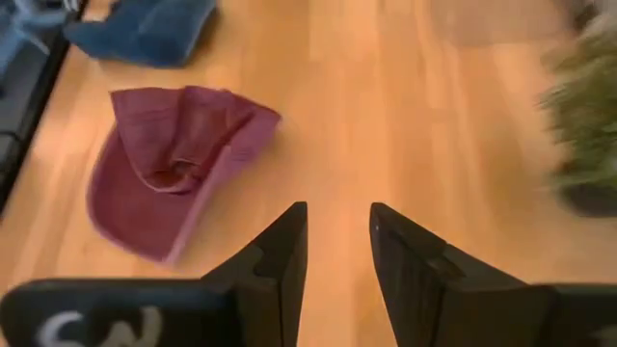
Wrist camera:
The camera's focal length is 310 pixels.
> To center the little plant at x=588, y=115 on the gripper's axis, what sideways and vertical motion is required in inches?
7.1 right / 0.8 up
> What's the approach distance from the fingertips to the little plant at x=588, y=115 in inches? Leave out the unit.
4.6
